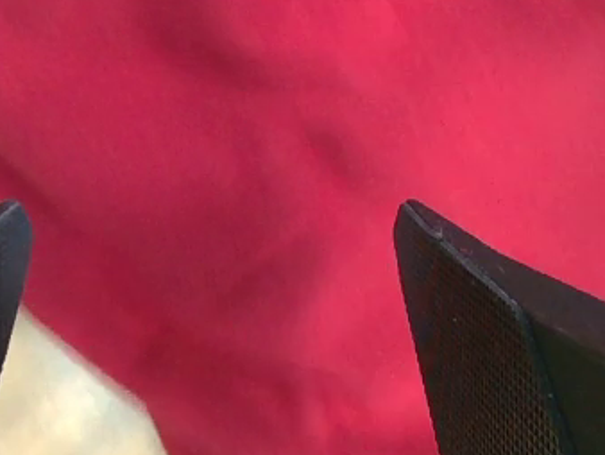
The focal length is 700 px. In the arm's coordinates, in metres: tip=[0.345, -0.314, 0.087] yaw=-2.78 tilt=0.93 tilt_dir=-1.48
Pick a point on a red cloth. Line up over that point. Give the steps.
Red cloth: at (258, 97)
Where the gripper would land: (162, 199)
Gap right in the image ≈ 0.029 m
Gap up in the image ≈ 0.028 m
Image right, in the arm's axes = (cos(yaw), sin(yaw)) = (cos(-2.78), sin(-2.78)) = (-0.935, -0.354)
Image up, in the arm's axes = (-sin(yaw), cos(yaw)) = (0.354, -0.935)
Move = gap right × image right + gap up × image up = 0.029 × (-0.935, -0.354) + 0.028 × (0.354, -0.935) = (-0.017, -0.036) m
Target = tip + move = (0.345, -0.314) + (-0.017, -0.036) = (0.328, -0.350) m
Distance to move = √((-0.017)² + (-0.036)²) = 0.040 m
Already lined up (within 0.02 m)? 0.040 ≥ 0.02, so no
